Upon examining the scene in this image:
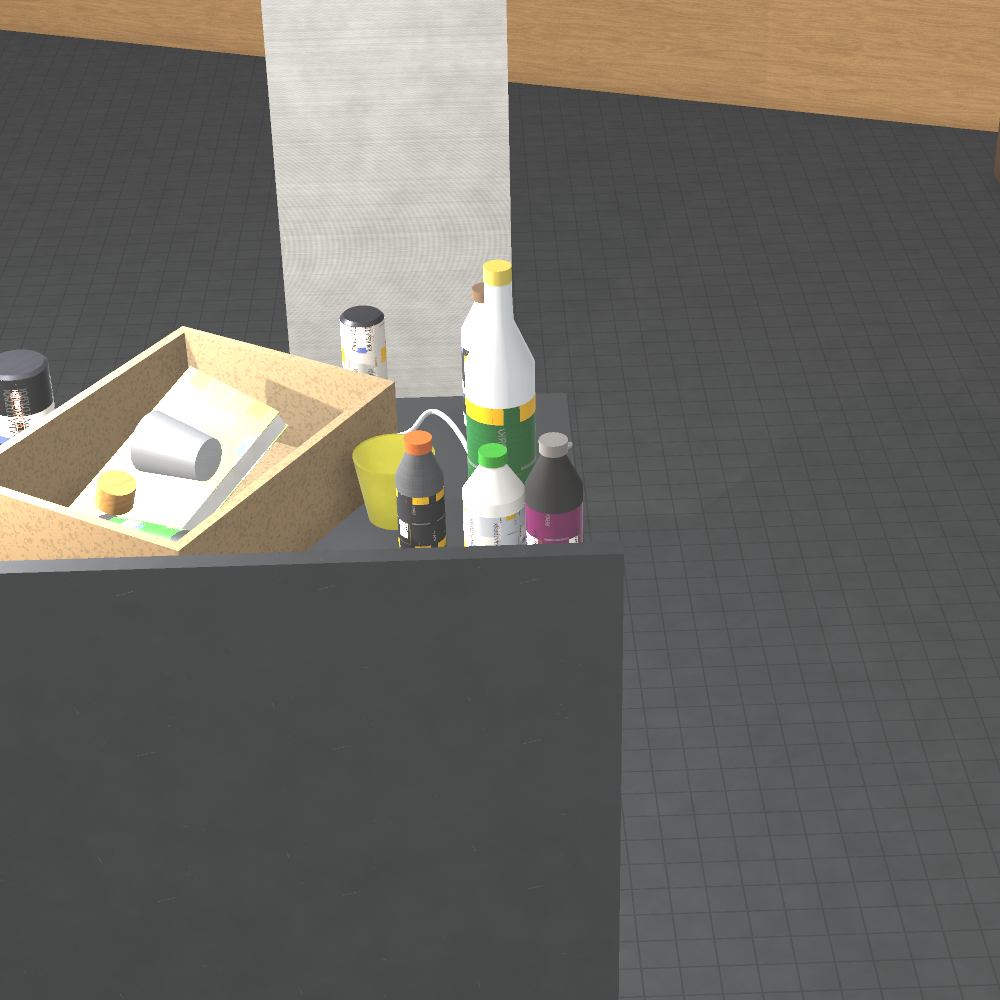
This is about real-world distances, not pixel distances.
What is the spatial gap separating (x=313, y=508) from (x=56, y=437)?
0.992ft

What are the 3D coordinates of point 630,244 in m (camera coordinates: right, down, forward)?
(0.289, -0.567, 4.660)

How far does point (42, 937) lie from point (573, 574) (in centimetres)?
65.8

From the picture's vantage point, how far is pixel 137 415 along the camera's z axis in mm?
2451

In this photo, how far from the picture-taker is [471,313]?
2.46 metres

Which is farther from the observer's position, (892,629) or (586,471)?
(586,471)

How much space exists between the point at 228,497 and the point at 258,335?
2.07m

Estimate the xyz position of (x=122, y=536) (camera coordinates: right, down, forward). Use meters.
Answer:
(-0.380, 0.037, 2.114)

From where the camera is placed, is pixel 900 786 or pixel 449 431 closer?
pixel 449 431

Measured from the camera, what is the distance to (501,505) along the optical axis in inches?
85.37

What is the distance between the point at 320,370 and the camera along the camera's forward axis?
2408mm

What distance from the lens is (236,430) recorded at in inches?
90.66

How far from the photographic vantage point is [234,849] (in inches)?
78.61

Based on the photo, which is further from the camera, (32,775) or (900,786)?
(900,786)

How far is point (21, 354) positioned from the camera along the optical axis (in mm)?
2473

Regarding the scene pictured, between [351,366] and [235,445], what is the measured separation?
0.851 ft

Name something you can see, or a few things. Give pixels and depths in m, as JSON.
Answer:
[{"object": "can", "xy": [23, 391], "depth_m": 2.436}]

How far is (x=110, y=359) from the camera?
4241 mm
